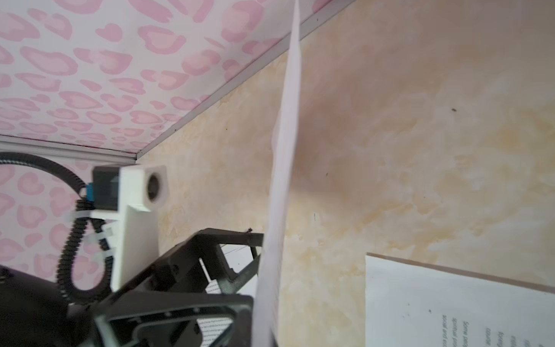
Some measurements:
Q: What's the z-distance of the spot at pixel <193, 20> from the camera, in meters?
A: 0.338
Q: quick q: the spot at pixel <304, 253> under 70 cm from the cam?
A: Yes.
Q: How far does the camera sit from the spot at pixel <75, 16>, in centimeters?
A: 30.5
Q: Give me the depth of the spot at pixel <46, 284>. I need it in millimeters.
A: 168
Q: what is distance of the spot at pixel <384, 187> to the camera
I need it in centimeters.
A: 25.7
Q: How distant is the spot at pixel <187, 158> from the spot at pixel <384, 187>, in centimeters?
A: 40.1
